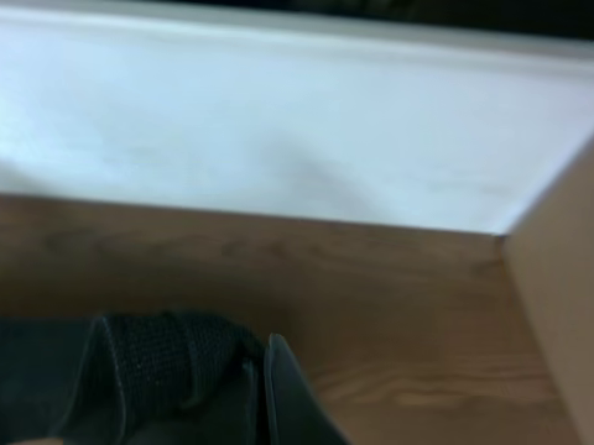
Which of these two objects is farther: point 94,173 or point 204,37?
point 94,173

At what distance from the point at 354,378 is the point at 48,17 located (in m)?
0.678

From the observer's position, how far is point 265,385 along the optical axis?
72mm

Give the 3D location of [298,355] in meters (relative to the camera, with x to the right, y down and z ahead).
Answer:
(0.001, 0.214, 0.648)

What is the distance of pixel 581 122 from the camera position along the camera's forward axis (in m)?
0.657

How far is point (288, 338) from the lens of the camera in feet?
2.180

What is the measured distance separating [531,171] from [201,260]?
1.985 ft

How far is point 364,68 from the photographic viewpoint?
572 mm

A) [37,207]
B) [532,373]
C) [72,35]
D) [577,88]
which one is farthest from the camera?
[37,207]

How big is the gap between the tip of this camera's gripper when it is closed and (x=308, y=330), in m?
0.602

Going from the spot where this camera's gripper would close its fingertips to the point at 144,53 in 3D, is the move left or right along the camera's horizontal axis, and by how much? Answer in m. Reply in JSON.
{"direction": "left", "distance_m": 0.204}

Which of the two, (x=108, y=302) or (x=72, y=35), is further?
(x=108, y=302)

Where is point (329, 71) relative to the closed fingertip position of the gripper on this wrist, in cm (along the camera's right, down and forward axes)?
(5.5, -24.9, 47.9)

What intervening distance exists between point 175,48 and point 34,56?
20.7 cm

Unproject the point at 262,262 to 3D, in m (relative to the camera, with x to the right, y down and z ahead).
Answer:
(-0.065, 0.075, 0.748)

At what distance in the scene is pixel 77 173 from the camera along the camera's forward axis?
71.4cm

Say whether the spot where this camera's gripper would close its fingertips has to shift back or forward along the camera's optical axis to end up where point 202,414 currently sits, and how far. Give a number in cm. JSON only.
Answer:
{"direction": "back", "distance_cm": 3.2}

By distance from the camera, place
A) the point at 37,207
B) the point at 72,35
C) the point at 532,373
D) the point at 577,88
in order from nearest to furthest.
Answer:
the point at 72,35 → the point at 577,88 → the point at 532,373 → the point at 37,207

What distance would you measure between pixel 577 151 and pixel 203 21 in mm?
613

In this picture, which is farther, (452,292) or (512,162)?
(452,292)

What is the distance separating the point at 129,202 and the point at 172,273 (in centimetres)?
19.2

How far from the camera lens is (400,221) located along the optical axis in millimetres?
842

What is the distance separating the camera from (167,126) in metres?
0.638

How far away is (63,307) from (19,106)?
1.096 feet

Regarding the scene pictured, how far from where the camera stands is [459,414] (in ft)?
2.069

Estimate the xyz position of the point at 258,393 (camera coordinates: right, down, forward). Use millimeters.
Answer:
(-7, 30, 69)

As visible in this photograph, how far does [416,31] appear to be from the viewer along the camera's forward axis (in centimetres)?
56.1
